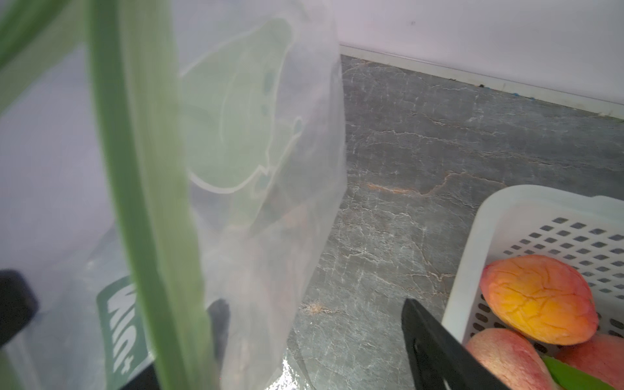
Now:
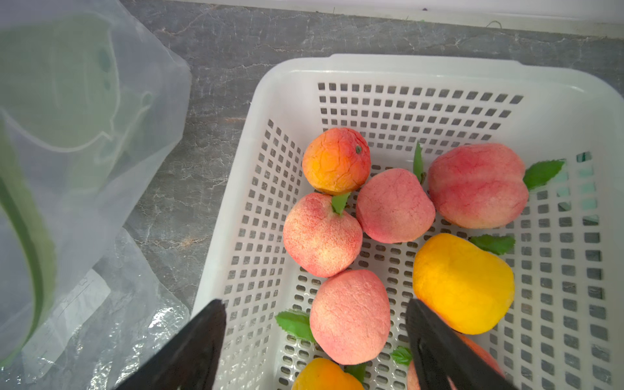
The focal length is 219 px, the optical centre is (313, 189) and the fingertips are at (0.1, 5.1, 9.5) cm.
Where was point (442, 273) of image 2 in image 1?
out of view
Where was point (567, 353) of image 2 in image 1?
out of view
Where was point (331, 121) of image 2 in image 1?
[535, 245]
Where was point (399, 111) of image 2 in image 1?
out of view
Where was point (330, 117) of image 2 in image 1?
[537, 242]
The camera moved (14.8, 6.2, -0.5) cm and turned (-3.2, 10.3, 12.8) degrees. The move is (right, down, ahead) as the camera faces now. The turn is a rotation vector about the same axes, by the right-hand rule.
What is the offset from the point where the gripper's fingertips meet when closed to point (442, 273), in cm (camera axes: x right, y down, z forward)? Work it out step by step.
Same point in image 1: out of view, so can't triangulate
Depth ≈ 17.2 cm
Right of the camera ≈ 10.1 cm
Down from the camera ≈ 6.2 cm
Offset = (right, down, depth) − fingertips = (10.1, 6.2, 17.2) − (0.1, 5.1, 9.5) = (10.0, 1.1, 7.7) cm
Is that point where the fingertips would close? no
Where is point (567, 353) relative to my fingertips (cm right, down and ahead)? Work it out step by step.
Same point in image 1: out of view, so can't triangulate
Depth ≈ 14.5 cm
Right of the camera ≈ 16.9 cm
Down from the camera ≈ 10.2 cm
Offset = (right, down, depth) − fingertips = (16.9, 10.2, 14.5) − (0.1, 5.1, 9.5) = (16.8, 5.1, 5.0) cm
Is that point where the fingertips would close? no
